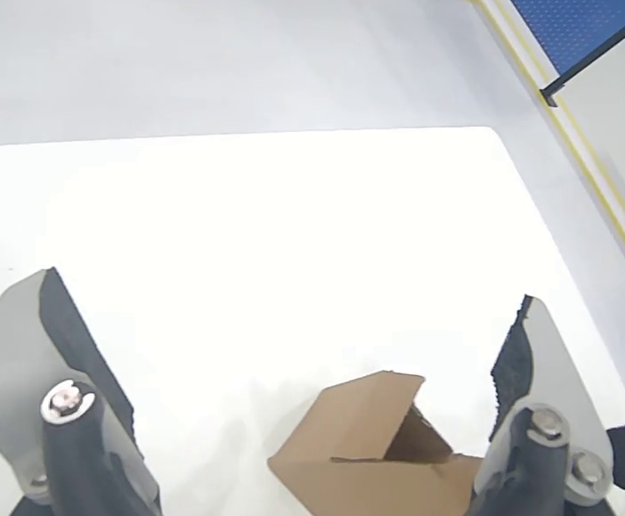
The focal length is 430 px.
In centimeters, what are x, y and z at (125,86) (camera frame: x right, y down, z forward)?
(-48.9, -44.8, 111.9)

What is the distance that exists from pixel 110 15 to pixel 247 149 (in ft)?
3.56

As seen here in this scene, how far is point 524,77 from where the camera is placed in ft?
9.51

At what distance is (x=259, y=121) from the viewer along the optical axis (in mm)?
1342

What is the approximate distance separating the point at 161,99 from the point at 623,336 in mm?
2400

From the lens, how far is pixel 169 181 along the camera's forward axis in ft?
1.15

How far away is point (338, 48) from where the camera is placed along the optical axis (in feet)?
5.83

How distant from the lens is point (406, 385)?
27.1cm

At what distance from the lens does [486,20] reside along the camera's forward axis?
9.632 ft

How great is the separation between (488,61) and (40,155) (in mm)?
2907

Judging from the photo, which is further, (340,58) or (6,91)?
(340,58)

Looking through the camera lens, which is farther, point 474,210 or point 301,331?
point 474,210

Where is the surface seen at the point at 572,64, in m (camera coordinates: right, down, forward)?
(1.713, -1.273, 2.805)

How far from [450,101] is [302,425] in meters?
2.14

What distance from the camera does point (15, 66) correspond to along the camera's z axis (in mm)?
970

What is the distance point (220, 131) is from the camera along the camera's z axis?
1.24 meters

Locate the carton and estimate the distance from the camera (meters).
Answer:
[370, 465], 0.235 meters

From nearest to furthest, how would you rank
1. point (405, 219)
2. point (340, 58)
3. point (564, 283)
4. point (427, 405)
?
point (427, 405) → point (405, 219) → point (564, 283) → point (340, 58)
